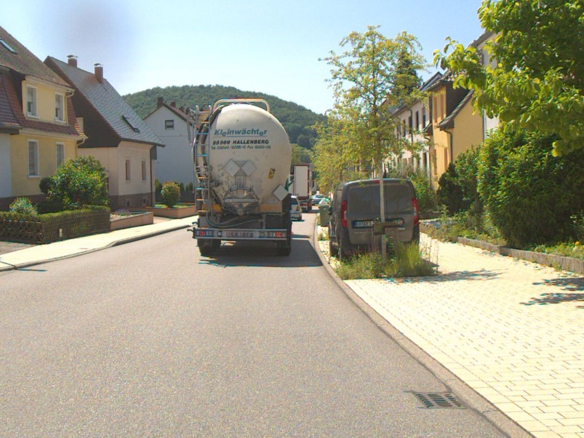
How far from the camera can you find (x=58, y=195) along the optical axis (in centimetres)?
3217

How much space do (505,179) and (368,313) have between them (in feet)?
26.0

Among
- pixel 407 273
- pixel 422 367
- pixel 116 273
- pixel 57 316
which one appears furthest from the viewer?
pixel 116 273

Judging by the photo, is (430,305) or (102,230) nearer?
(430,305)

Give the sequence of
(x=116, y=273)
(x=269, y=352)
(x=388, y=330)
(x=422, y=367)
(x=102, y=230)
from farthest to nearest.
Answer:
(x=102, y=230) → (x=116, y=273) → (x=388, y=330) → (x=269, y=352) → (x=422, y=367)

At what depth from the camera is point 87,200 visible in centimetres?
3198

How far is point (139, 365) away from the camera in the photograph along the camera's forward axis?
743 cm

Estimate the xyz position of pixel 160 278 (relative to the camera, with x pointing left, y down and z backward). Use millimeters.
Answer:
(2594, 1112, -15502)

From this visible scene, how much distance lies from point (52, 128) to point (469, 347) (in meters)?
32.7

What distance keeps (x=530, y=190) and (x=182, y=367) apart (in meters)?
11.8

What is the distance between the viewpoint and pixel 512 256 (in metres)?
17.9

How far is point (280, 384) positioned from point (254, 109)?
13191 millimetres

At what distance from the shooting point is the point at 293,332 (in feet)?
30.7

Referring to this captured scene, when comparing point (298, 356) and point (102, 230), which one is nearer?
point (298, 356)

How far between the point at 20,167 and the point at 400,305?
26689mm

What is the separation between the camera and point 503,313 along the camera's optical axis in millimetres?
10436

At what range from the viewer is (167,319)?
1019 centimetres

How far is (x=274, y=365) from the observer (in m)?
7.49

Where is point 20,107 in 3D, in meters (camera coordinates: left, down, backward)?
(12.10, -4.72, -34.49)

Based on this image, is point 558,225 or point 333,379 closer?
point 333,379

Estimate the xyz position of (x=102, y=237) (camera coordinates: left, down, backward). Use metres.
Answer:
(7.03, 0.67, -29.00)

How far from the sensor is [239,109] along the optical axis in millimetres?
19250

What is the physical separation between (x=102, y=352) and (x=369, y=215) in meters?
10.2
